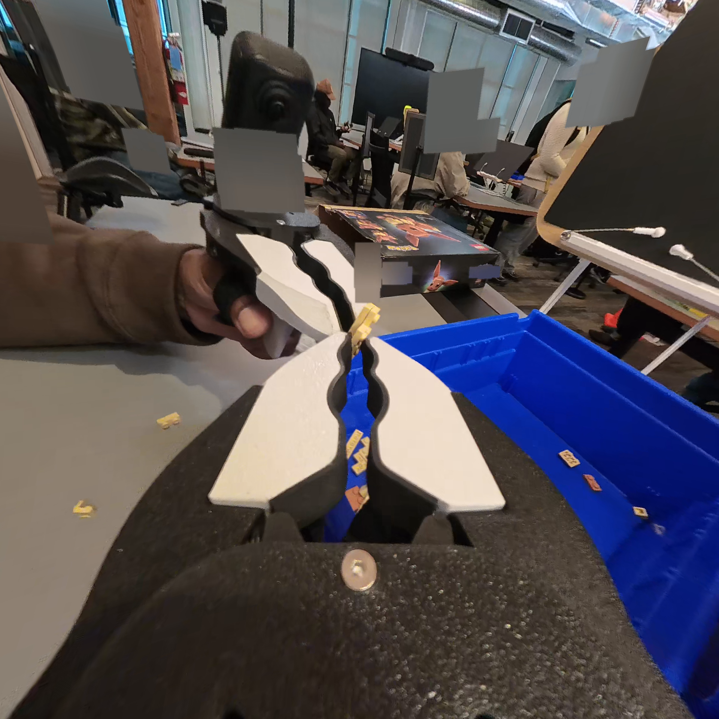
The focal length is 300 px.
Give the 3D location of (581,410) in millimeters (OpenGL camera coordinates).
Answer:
(228, -53, -310)

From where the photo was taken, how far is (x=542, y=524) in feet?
0.20

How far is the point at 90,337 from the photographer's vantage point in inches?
11.22

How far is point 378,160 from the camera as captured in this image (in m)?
2.30

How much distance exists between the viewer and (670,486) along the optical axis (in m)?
0.26

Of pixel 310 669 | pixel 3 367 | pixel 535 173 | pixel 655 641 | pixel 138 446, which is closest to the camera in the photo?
pixel 310 669

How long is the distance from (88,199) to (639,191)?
83.2 centimetres

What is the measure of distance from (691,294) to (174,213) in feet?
2.77

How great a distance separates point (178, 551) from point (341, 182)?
4993 millimetres

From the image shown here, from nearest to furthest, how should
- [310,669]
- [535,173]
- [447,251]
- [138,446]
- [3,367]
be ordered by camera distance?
[310,669]
[138,446]
[3,367]
[447,251]
[535,173]

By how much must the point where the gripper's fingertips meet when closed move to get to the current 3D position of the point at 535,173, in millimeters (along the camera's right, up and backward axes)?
(1484, 1560, -2401)

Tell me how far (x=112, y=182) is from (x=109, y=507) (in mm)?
522

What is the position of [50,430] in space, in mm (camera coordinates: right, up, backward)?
(-246, -56, -240)

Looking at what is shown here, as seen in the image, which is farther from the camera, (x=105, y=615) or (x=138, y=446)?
(x=138, y=446)

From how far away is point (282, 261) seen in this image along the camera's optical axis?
0.17m

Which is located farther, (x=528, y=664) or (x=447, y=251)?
(x=447, y=251)

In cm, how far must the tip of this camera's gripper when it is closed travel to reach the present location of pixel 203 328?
16.8

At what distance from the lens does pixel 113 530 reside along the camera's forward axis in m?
0.20

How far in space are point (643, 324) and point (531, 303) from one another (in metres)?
1.37

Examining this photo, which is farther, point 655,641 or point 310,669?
point 655,641

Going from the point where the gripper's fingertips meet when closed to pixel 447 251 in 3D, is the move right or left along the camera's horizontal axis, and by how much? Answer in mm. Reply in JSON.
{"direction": "right", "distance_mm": 158}

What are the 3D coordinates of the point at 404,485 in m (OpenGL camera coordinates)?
(0.010, -0.028, -0.068)

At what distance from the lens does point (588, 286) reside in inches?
137.73

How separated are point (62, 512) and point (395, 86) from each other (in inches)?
254.04

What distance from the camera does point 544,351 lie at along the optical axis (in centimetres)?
33.4

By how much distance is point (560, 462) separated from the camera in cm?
30.5

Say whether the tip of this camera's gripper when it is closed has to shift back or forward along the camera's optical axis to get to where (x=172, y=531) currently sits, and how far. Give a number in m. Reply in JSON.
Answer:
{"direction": "back", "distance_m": 0.086}
